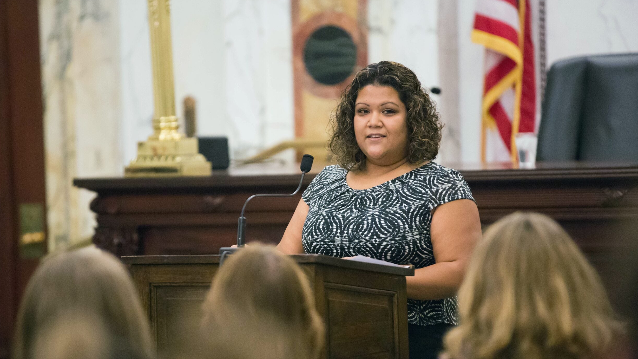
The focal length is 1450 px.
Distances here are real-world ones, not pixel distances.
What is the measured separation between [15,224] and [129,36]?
6.49 m

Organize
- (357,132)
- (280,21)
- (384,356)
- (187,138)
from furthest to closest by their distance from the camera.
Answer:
(280,21), (187,138), (357,132), (384,356)

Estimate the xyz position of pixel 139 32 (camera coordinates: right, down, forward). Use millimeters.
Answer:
(-1650, -1351, 13311)

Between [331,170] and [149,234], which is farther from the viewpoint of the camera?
[149,234]

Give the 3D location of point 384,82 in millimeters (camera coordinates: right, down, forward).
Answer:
(234, -349, 5200)

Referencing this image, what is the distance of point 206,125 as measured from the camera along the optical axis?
13335 millimetres

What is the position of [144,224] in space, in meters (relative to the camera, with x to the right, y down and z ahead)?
(-0.86, 0.22, 7.10)

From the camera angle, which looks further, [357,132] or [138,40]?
[138,40]

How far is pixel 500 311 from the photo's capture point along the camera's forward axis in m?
2.45

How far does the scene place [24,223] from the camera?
272 inches

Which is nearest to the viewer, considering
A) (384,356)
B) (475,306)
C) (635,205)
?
(475,306)

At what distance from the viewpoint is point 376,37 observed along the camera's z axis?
12.7 m

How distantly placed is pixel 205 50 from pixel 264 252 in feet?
35.8

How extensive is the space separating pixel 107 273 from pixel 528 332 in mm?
710

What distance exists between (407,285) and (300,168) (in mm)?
526

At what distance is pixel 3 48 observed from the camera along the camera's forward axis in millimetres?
7076

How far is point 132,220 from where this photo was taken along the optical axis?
7.12m

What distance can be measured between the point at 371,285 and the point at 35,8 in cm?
361

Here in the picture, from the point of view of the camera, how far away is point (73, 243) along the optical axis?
11310mm

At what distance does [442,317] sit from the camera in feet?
15.8

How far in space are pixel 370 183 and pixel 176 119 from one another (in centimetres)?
279

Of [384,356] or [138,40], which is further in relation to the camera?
[138,40]

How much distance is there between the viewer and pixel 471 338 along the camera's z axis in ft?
8.36
